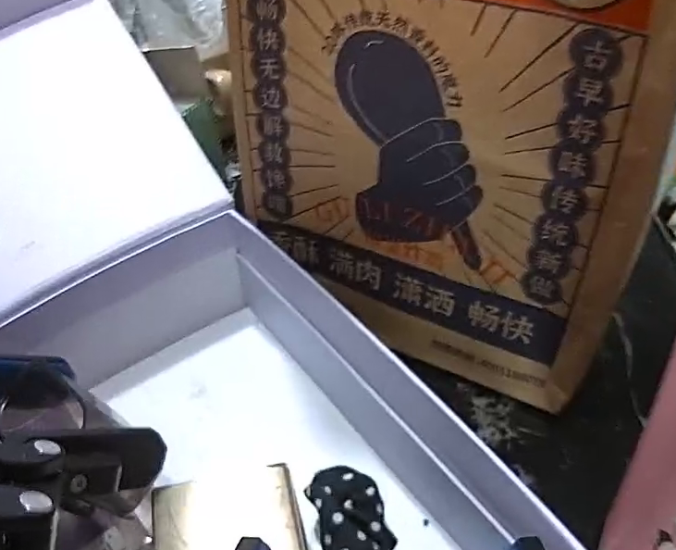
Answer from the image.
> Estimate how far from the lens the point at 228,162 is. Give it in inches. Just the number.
14.9
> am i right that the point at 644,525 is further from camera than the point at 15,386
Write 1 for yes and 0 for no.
0
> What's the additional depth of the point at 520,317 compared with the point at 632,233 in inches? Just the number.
1.5
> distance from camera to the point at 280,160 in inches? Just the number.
8.9
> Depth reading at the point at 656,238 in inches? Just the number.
12.2
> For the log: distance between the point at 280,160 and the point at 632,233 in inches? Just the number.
5.3
